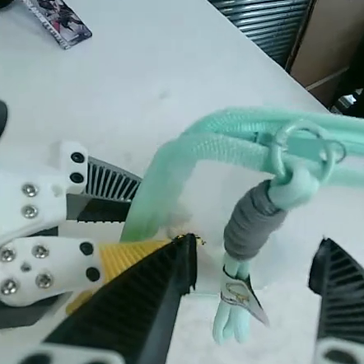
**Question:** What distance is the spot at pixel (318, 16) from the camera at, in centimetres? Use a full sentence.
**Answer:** Relative to the camera, the spot at pixel (318, 16) sits at a depth of 108.0 cm.

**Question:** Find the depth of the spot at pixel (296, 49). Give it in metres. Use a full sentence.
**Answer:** From the lens, the spot at pixel (296, 49) is about 1.141 m away.

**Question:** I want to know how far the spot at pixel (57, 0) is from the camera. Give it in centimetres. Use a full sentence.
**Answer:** Looking through the camera, the spot at pixel (57, 0) is about 47.3 cm away.

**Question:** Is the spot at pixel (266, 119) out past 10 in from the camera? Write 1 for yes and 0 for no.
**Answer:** 0

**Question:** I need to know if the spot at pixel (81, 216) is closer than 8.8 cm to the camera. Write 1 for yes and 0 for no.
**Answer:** 0

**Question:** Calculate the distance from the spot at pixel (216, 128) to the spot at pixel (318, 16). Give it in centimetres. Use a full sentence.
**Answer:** The 3D distance between the spot at pixel (216, 128) and the spot at pixel (318, 16) comes to 113.7 cm.

